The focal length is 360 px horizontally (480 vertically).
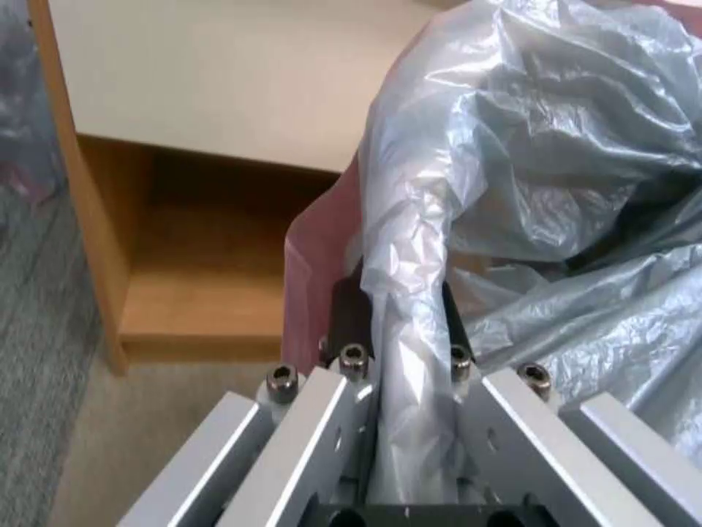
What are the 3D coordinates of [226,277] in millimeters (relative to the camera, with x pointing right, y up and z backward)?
(-183, -15, -527)

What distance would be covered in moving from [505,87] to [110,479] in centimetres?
49.0

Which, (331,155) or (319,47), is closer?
(319,47)

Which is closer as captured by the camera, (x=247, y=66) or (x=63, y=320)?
(x=247, y=66)

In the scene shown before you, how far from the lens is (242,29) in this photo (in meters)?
0.269

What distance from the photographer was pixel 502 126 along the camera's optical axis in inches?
5.99

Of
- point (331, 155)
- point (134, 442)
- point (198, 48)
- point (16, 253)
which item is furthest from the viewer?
point (16, 253)

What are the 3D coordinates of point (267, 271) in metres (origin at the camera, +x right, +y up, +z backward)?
(-0.129, -0.009, -0.554)

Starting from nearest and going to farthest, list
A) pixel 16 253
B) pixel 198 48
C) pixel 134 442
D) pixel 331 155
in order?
pixel 198 48
pixel 331 155
pixel 134 442
pixel 16 253

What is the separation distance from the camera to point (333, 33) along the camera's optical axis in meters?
0.284

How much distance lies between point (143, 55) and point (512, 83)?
25.9 cm

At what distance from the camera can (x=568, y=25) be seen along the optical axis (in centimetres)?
14.4

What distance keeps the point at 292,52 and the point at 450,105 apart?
194 millimetres

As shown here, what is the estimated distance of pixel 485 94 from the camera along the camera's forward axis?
14.2 cm

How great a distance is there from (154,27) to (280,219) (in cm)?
37.9

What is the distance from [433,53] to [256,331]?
0.409m

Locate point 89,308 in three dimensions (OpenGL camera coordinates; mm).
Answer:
(-378, -49, -512)

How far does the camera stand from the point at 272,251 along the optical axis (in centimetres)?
58.1

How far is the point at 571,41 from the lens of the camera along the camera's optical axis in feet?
0.472

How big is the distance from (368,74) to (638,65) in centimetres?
20.2

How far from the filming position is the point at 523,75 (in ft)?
0.484

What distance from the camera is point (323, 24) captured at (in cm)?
27.8

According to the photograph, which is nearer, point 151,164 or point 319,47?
point 319,47
